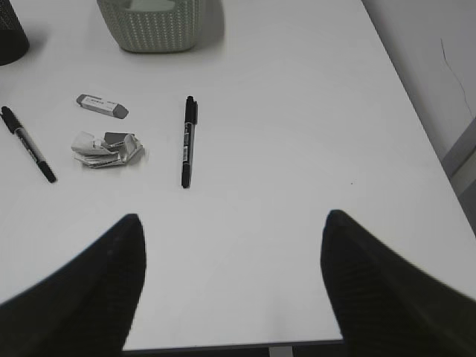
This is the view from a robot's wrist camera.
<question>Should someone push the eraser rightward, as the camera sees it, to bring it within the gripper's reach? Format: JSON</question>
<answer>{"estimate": "yes"}</answer>
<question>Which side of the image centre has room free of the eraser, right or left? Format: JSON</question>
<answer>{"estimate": "right"}</answer>
